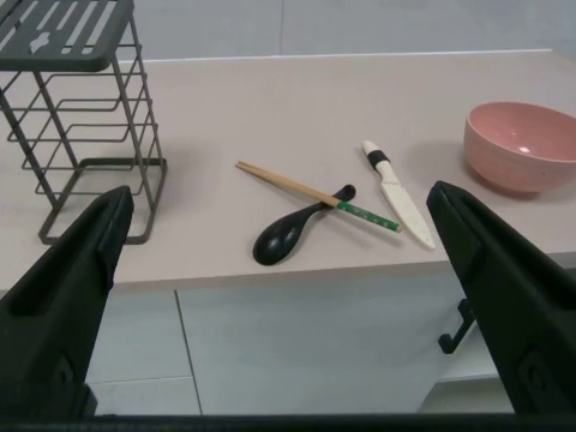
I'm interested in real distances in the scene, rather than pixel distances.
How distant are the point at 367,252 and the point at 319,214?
2.92 inches

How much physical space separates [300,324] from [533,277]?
0.404m

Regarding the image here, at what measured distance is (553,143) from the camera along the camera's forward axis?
54.1 cm

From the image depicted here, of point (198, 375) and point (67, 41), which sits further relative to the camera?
point (198, 375)

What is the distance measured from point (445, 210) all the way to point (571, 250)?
0.412 meters

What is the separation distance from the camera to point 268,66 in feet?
2.667

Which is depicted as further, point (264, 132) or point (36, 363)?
point (264, 132)

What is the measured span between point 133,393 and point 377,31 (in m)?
0.828

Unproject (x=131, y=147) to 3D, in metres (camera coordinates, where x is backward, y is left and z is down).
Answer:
(-0.553, 0.227, -0.100)

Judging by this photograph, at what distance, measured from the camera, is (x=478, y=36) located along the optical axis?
2.969ft

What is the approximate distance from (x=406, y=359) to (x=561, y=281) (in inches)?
21.11

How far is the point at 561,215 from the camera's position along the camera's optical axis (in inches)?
19.28

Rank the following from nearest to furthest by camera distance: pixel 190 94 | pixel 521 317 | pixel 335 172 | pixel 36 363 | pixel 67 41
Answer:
1. pixel 36 363
2. pixel 521 317
3. pixel 67 41
4. pixel 335 172
5. pixel 190 94

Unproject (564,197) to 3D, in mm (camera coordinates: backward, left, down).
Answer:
(-518, -342, -23)

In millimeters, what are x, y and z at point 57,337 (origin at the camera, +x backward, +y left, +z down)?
(-74, 46, 24)

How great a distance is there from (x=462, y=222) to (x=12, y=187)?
1.769 feet

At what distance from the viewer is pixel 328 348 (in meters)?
0.529

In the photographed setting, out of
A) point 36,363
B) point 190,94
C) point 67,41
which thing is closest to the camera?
point 36,363

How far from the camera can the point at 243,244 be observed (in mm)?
421

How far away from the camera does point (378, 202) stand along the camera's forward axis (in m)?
0.489

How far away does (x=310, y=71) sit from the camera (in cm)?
80.4

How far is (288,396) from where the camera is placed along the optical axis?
0.615 meters

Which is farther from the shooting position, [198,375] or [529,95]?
[529,95]
